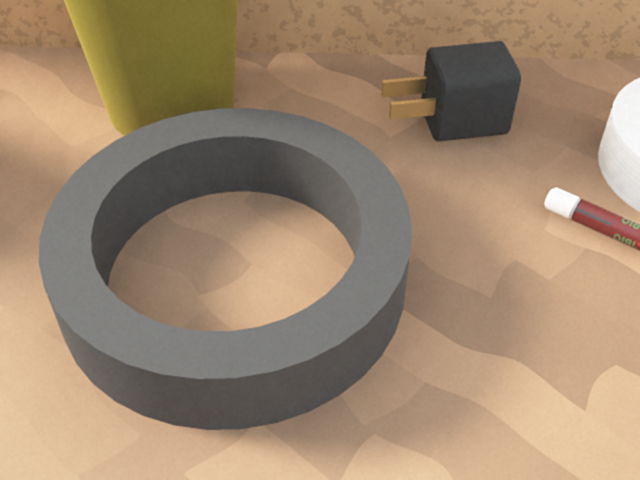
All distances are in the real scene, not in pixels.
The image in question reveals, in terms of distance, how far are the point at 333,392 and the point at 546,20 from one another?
179 millimetres

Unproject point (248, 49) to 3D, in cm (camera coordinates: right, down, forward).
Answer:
(-2.9, -7.7, 33.1)

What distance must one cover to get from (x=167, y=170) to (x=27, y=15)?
11.4 cm

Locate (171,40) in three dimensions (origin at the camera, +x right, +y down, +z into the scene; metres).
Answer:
(-0.046, -0.062, 0.257)

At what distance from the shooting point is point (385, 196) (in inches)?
9.46

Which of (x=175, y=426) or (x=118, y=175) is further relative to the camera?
(x=118, y=175)

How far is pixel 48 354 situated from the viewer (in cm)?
23.1

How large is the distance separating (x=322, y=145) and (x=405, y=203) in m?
0.035

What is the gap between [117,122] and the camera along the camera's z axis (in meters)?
0.292

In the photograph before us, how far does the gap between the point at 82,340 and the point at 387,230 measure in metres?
0.087

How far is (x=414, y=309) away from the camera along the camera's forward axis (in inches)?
9.54

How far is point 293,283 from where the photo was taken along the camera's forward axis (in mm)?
249

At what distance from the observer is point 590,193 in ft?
0.904

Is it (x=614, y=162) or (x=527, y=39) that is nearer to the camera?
(x=614, y=162)

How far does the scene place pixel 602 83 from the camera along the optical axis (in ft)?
1.041

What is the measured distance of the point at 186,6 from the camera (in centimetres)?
24.9

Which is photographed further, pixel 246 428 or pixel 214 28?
pixel 214 28
